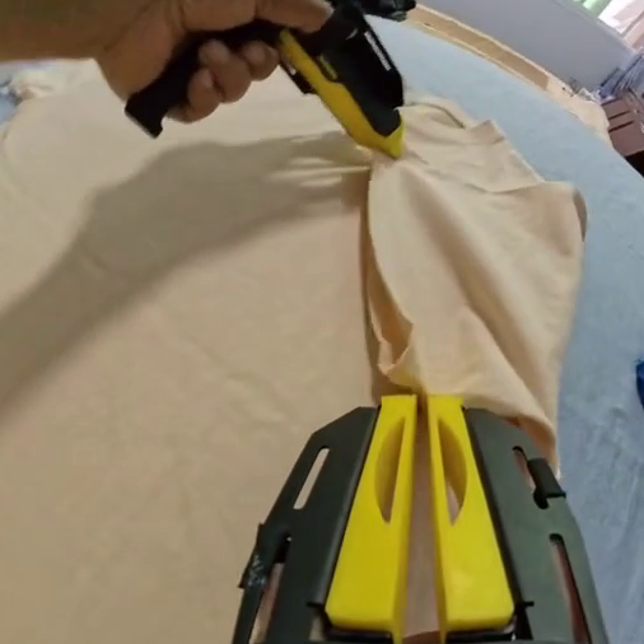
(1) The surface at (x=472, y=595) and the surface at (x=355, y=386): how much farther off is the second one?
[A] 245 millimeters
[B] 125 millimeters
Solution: B
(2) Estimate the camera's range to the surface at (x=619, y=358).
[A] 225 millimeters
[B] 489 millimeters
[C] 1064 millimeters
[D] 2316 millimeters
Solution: A
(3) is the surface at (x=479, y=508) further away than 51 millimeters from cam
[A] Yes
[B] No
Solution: A
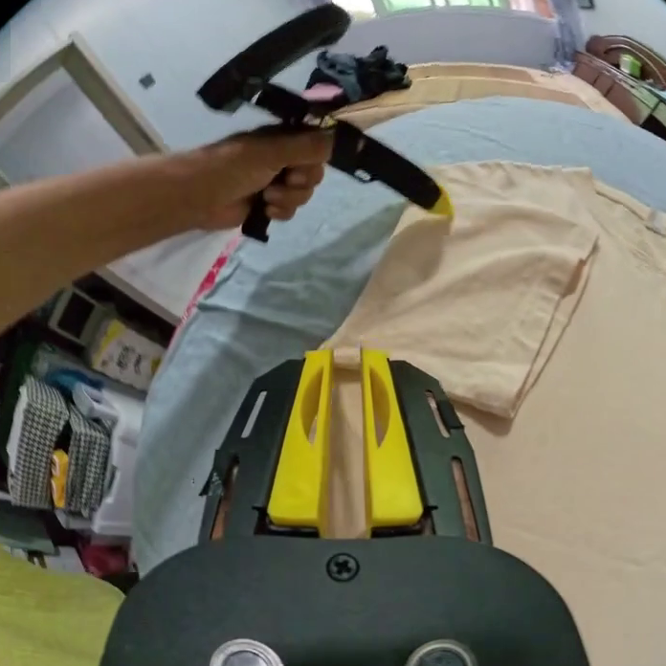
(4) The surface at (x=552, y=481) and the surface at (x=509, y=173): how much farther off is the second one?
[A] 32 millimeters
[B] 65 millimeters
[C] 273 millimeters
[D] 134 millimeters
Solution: D
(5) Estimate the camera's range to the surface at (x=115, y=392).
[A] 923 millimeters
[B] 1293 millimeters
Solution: A
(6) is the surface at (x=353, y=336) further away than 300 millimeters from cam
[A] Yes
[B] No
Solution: B
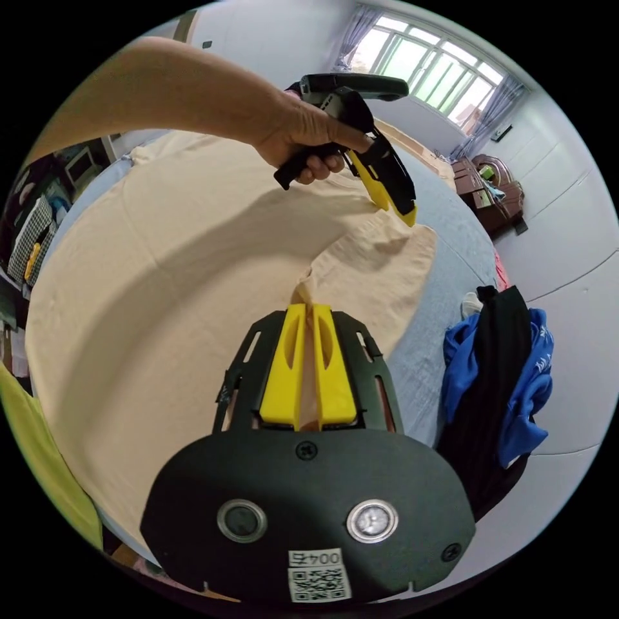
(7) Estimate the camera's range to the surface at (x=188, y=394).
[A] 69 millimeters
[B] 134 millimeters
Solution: B
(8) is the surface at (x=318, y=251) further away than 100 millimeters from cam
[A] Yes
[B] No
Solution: A
